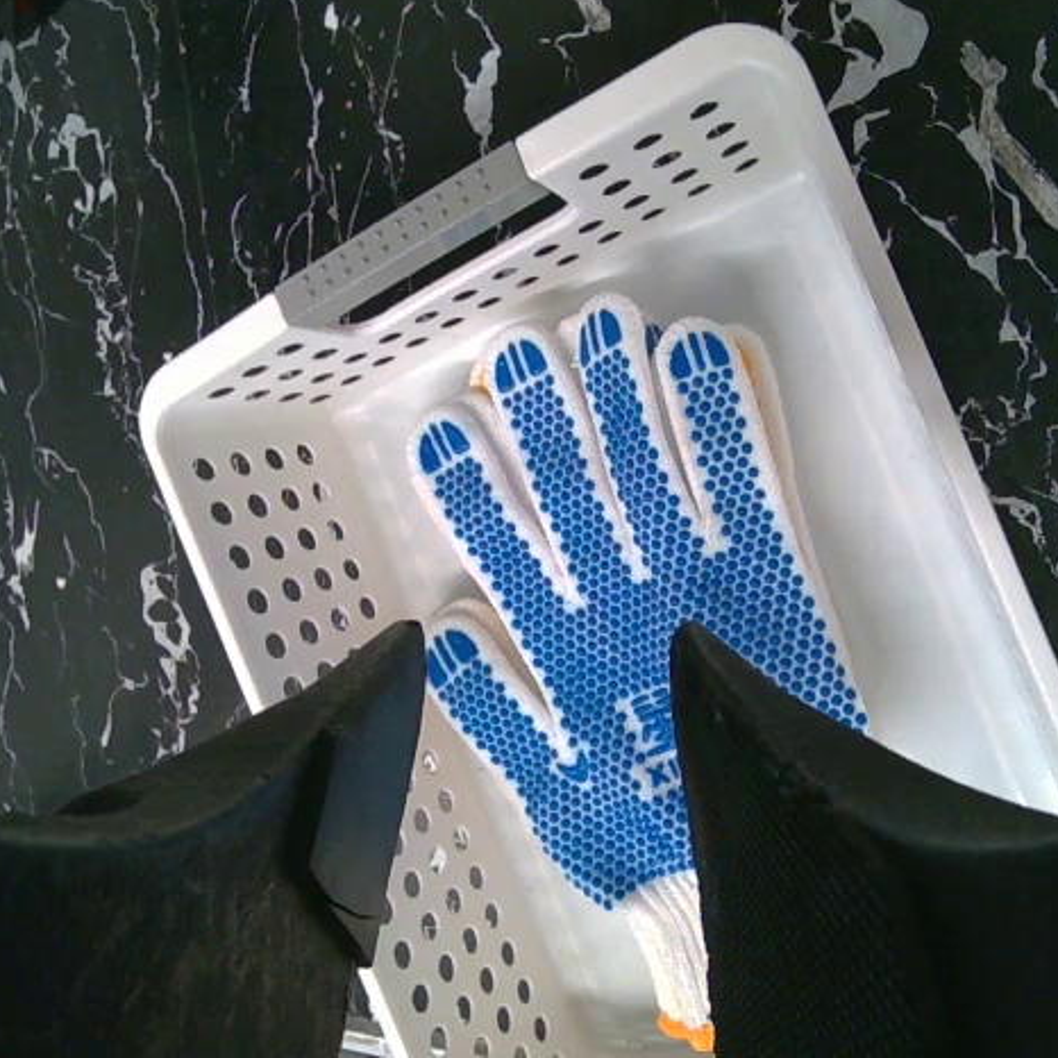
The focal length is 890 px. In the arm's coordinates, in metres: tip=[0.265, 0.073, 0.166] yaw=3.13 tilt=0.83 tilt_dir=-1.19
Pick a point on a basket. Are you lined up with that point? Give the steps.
Basket: at (700, 173)
Going straight down, the gripper lands at: (712, 549)
Offset right in the picture ≈ -0.005 m
Offset up in the picture ≈ 0.104 m
Picture right, in the arm's axes = (cos(yaw), sin(yaw)) = (cos(3.13), sin(3.13)) = (-1.000, 0.012)
Picture up, in the arm's axes = (-sin(yaw), cos(yaw)) = (-0.012, -1.000)
Move = offset right · picture right + offset up · picture up = -0.005 · (-1.000, 0.012) + 0.104 · (-0.012, -1.000) = (0.004, -0.104) m
Goal = tip + move = (0.265, 0.073) + (0.004, -0.104) = (0.269, -0.031) m
Length of the move = √(0.004² + (-0.104)²) = 0.104 m
Lined up (within 0.02 m)? 0.104 ≥ 0.02, so no
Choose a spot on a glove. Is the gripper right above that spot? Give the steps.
Glove: at (618, 514)
Going straight down, the gripper lands at: (712, 549)
Offset right in the picture ≈ -0.030 m
Offset up in the picture ≈ 0.009 m
Picture right, in the arm's axes = (cos(yaw), sin(yaw)) = (cos(3.13), sin(3.13)) = (-1.000, 0.012)
Picture up, in the arm's axes = (-sin(yaw), cos(yaw)) = (-0.012, -1.000)
Move = offset right · picture right + offset up · picture up = -0.030 · (-1.000, 0.012) + 0.009 · (-0.012, -1.000) = (0.030, -0.009) m
Goal = tip + move = (0.265, 0.073) + (0.030, -0.009) = (0.295, 0.064) m
Length of the move = √(0.030² + (-0.009)²) = 0.031 m
Lined up (within 0.02 m)? 0.031 ≥ 0.02, so no
